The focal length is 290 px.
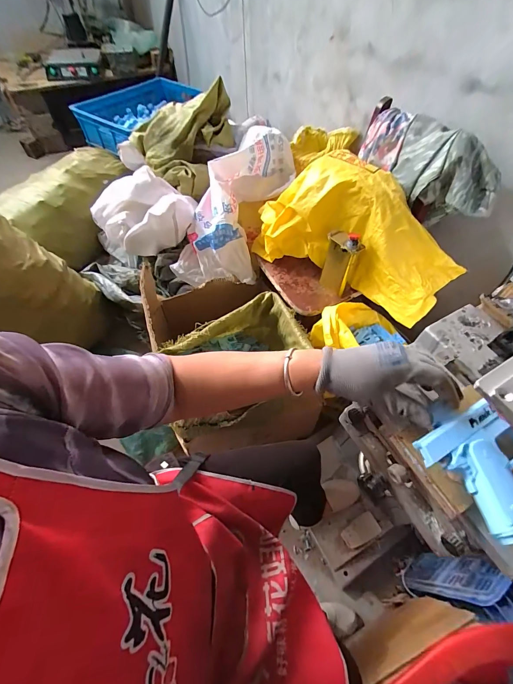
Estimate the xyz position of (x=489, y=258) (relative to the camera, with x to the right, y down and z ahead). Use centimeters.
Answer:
(80.3, -29.1, 97.4)

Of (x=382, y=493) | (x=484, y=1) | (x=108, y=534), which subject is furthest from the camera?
(x=484, y=1)

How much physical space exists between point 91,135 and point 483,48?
1808 mm

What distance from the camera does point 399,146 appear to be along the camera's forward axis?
34.22 inches

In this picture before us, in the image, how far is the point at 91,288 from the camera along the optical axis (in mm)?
1250

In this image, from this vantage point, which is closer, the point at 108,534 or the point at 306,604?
the point at 108,534

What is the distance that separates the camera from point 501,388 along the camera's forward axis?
0.227 m

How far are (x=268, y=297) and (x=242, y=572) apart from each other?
2.290 feet

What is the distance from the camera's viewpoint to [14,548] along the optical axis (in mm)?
182

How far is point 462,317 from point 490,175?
0.521 metres

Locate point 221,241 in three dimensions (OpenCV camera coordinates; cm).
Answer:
(-12.9, -38.4, 110.3)

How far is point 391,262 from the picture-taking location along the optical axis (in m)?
0.874

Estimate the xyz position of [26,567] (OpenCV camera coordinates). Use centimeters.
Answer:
(-13.6, 13.2, 18.4)

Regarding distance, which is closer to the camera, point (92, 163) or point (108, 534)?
point (108, 534)

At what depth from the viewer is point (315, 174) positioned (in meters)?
0.888

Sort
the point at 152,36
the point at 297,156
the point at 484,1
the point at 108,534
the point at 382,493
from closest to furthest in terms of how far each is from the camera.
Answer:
the point at 108,534 < the point at 382,493 < the point at 484,1 < the point at 297,156 < the point at 152,36

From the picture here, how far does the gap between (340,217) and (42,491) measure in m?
0.954

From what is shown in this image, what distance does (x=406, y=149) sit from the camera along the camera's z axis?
0.850 meters

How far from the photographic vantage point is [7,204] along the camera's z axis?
4.265ft

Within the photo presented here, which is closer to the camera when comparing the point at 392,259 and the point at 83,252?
the point at 392,259

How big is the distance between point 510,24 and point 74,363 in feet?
4.455

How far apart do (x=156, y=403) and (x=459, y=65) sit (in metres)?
1.288

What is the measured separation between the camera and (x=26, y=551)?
0.187m
